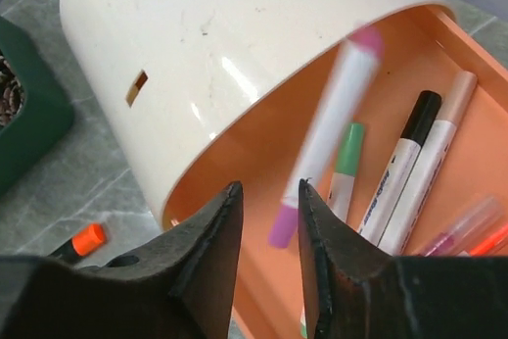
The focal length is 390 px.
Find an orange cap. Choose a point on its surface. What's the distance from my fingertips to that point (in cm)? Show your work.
Where the fingertips would meet: pixel (268, 191), depth ≈ 14.9 cm
Orange cap: pixel (89, 239), depth ≈ 45.0 cm
Ahead = object depth - fingertip depth = 45.0 - 14.9 = 30.1 cm
Right of the fingertips ≈ -22.2 cm
Down from the fingertips ≈ 9.4 cm
Distance = sqrt(ahead^2 + right^2 + down^2) = sqrt(30.1^2 + (-22.2)^2 + 9.4^2) = 38.6 cm
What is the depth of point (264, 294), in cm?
22.2
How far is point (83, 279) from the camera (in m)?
0.040
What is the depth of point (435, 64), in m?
0.223
